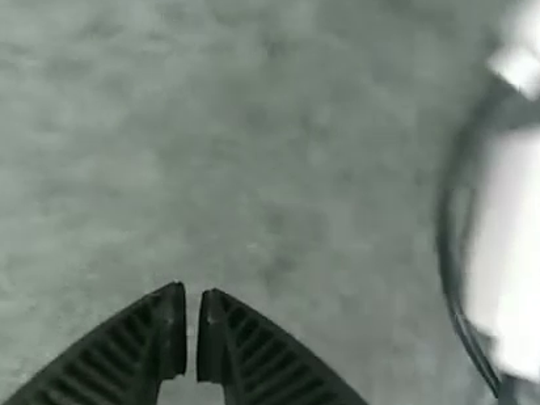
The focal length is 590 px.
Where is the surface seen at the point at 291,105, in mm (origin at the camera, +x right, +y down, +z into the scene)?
(5, -24, 149)

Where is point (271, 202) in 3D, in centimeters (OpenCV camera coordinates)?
(0.0, 0.0, 15.1)

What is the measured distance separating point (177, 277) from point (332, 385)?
0.207 ft

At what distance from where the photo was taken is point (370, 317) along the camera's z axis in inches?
6.32

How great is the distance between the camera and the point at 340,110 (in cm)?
15.1

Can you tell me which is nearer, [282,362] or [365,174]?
[282,362]

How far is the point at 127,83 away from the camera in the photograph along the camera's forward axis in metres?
0.14

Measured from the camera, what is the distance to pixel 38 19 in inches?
5.40

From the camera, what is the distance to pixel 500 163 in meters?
0.16

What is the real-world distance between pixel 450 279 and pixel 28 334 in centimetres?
11.2

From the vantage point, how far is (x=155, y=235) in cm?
14.8

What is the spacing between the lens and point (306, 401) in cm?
9.5

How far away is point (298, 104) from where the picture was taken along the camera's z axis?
14.9cm

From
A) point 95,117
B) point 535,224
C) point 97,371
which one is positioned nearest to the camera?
point 97,371

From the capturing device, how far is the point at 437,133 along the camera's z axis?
6.12 inches

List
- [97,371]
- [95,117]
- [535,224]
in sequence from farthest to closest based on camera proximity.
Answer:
1. [535,224]
2. [95,117]
3. [97,371]

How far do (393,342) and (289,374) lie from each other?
0.226 ft

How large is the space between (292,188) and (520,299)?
0.07 metres

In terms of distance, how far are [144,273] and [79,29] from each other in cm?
6.1

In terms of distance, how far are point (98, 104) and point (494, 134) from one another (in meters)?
0.10

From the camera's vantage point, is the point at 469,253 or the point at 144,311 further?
the point at 469,253

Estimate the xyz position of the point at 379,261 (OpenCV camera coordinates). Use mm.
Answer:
(29, 16, 158)
